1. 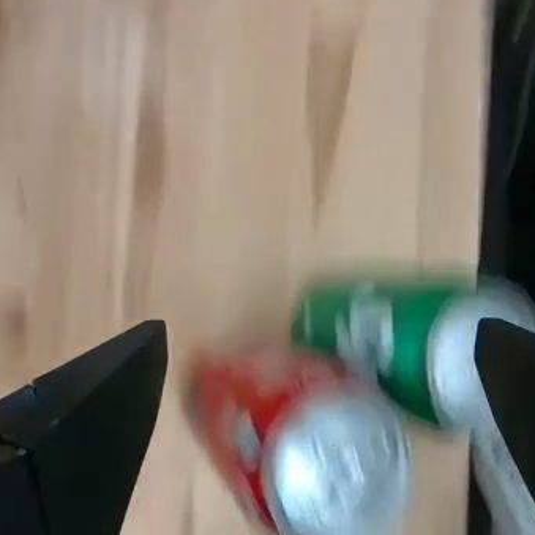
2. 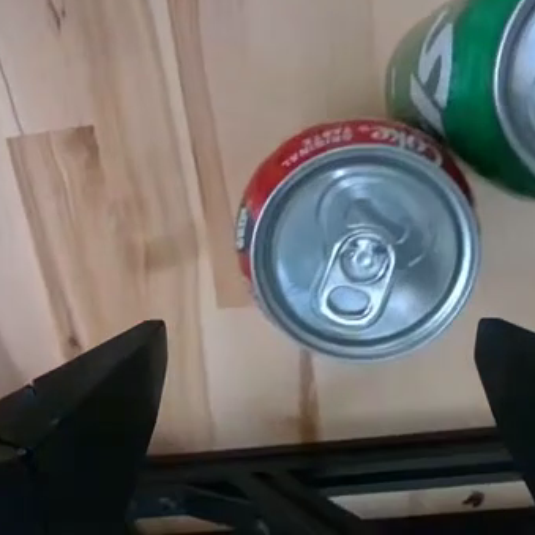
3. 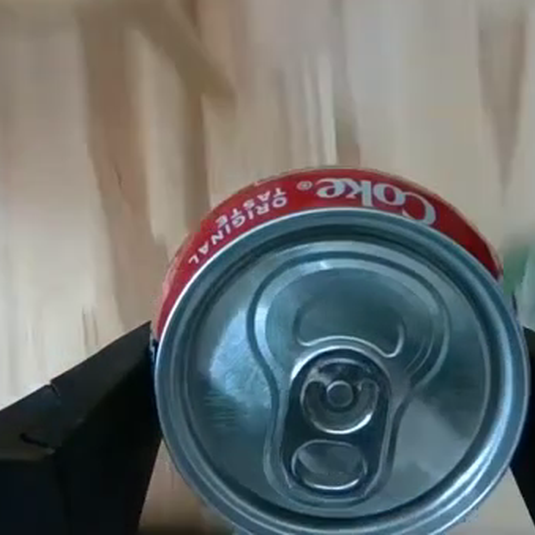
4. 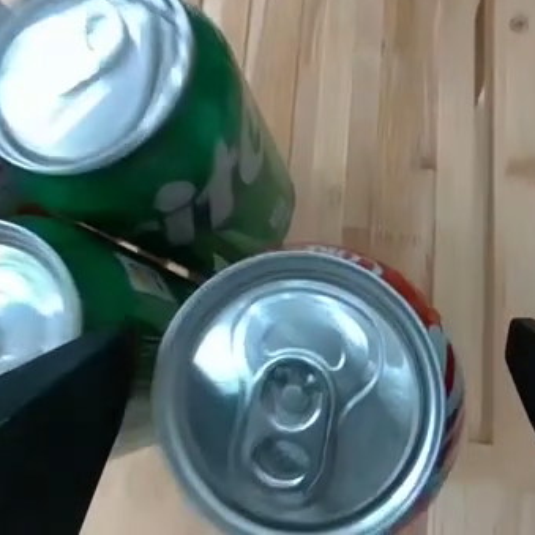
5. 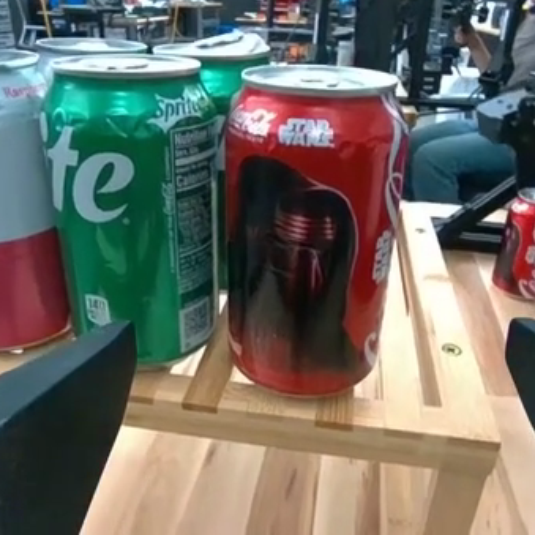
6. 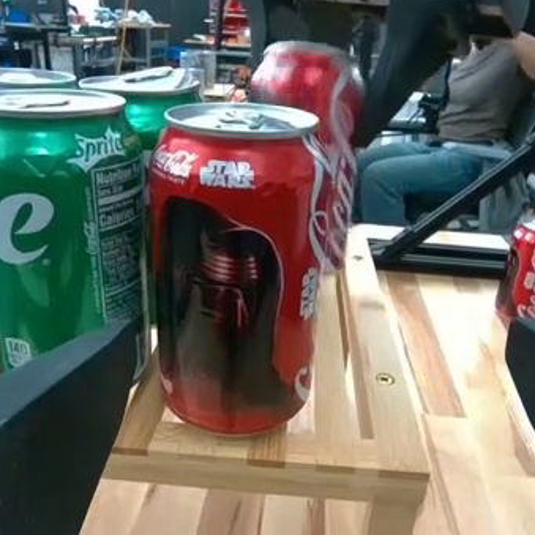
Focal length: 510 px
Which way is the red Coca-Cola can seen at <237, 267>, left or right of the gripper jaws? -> That's left.
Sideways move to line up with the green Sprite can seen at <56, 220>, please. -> Estimate: 8.4 centimeters to the left.
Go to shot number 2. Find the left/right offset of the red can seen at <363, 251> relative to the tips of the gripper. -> 1.0 centimeters to the right.
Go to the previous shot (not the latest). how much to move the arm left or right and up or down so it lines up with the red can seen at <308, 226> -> It needs 0.1 centimeters to the left and 0.9 centimeters up.
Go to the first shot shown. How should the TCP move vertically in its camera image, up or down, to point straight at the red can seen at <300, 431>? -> Looks like down.
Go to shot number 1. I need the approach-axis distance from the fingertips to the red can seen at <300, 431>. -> 4.1 centimeters along the approach axis.
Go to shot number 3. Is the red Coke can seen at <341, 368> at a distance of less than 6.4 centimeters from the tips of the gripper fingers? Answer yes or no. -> yes
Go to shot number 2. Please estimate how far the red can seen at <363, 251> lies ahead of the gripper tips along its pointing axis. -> Looks like 1.8 centimeters.
